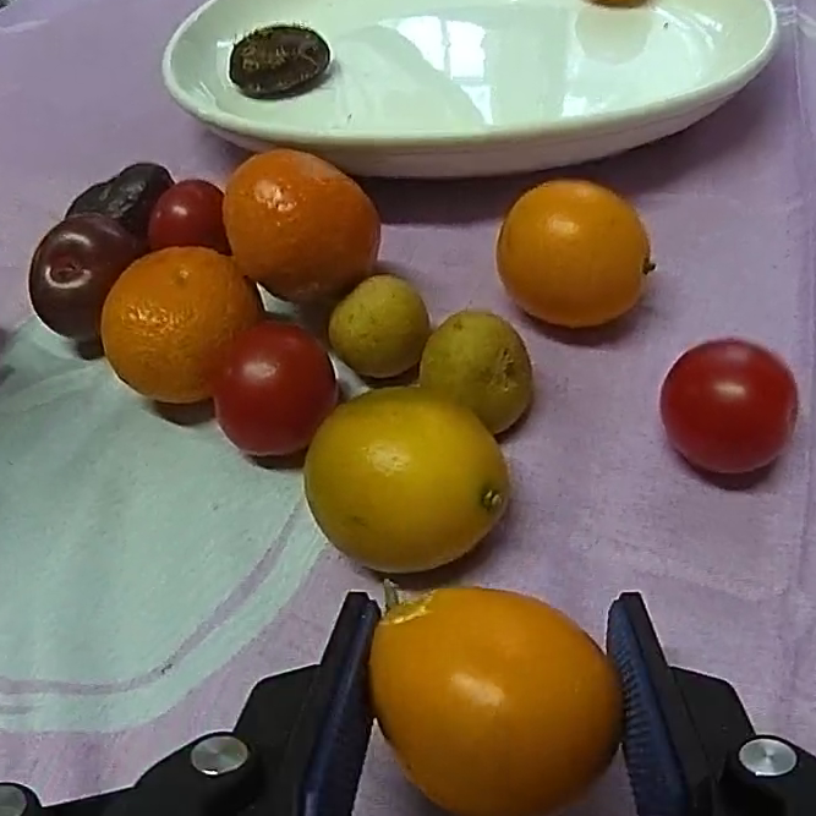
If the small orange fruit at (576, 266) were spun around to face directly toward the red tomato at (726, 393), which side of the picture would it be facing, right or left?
Right.
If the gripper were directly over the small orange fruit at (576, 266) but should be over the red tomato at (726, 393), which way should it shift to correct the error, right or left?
Right.
